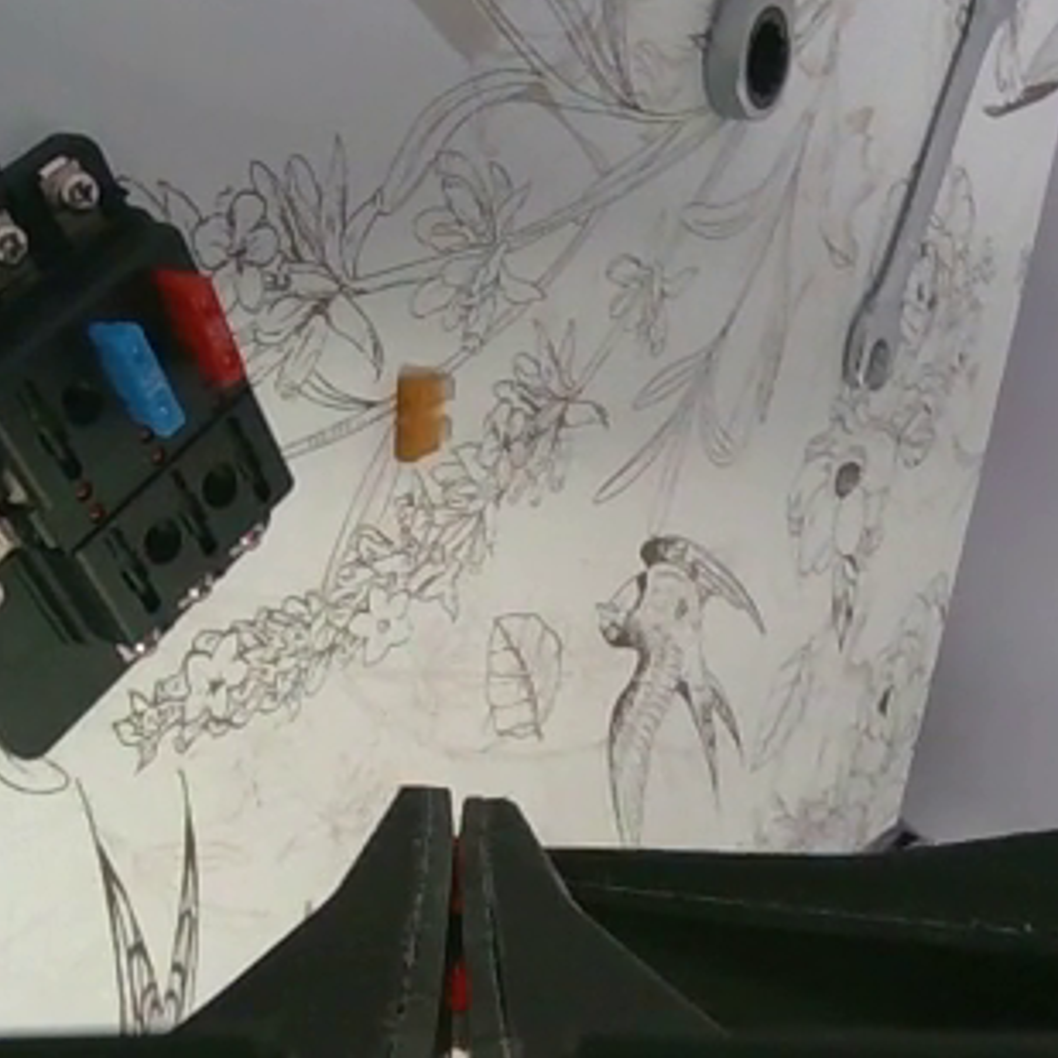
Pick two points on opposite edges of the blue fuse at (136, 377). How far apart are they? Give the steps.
Physical size ≈ 1.9 cm
Edges: (109, 323), (166, 436)
Size in pixels = √((166 - 109)² + (436 - 323)²) = 127 px
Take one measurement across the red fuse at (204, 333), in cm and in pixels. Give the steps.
Physical size ≈ 1.9 cm
Edges: (178, 273), (227, 386)
Size in pixels = √((227 - 178)² + (386 - 273)²) = 123 px
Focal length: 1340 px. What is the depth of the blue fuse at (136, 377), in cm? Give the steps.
Distance from the camera = focal length × physical size / size in pixels = 1340 × 1.9 / 127 = 20.0 cm
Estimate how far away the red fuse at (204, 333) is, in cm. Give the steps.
Distance from the camera = focal length × physical size / size in pixels = 1340 × 1.9 / 123 = 20.7 cm
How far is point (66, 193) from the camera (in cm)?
20.8
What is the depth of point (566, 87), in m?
0.313
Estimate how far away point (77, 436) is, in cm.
20.8
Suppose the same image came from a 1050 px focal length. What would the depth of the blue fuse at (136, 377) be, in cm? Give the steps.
Distance from the camera = focal length × physical size / size in pixels = 1050 × 1.9 / 127 = 15.7 cm
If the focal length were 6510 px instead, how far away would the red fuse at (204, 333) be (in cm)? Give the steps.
Distance from the camera = focal length × physical size / size in pixels = 6510 × 1.9 / 123 = 100.6 cm
